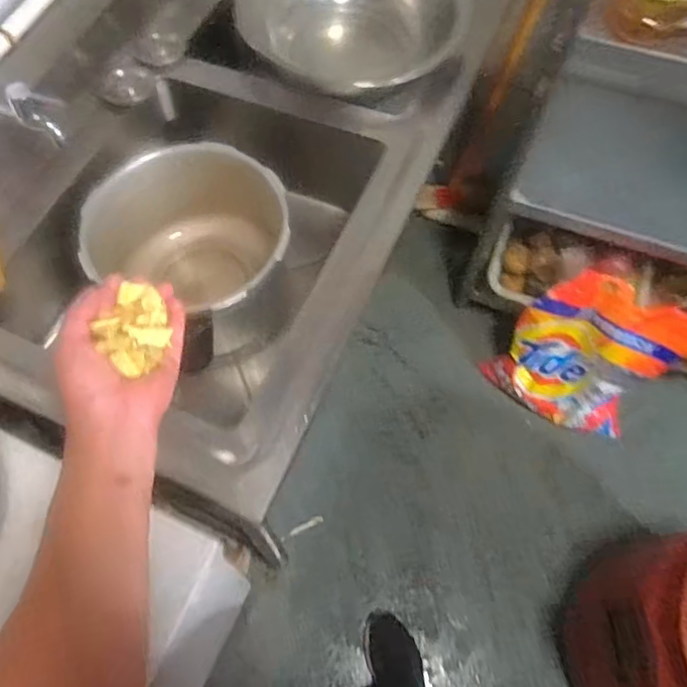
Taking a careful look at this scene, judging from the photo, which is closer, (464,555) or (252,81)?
(252,81)

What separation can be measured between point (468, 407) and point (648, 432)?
0.439m

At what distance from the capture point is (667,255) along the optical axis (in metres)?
1.342

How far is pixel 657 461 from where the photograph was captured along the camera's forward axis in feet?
5.304

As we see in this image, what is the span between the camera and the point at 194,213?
0.963m

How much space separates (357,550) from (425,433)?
1.107 feet

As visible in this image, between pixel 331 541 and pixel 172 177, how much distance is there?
0.914 meters

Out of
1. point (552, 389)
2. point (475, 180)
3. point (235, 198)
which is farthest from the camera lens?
point (475, 180)

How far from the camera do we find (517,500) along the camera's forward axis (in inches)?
59.04

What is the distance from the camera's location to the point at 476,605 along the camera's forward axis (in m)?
1.402

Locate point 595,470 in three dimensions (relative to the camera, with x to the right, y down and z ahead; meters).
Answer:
(0.611, 0.311, 1.549)

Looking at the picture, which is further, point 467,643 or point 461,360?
point 461,360

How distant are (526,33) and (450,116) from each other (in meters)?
0.520

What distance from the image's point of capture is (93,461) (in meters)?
0.403

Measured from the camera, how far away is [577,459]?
5.182ft

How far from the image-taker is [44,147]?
2.880ft

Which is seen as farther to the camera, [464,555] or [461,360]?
[461,360]

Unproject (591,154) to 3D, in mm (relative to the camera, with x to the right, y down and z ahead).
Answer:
(593, -457, 1513)

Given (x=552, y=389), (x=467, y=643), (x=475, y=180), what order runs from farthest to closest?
(x=475, y=180)
(x=552, y=389)
(x=467, y=643)

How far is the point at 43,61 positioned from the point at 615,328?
1225 millimetres

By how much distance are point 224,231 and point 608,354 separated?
0.918m

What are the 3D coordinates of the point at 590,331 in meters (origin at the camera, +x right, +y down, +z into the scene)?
(0.546, -0.027, 1.407)

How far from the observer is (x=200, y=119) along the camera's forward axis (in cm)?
100.6
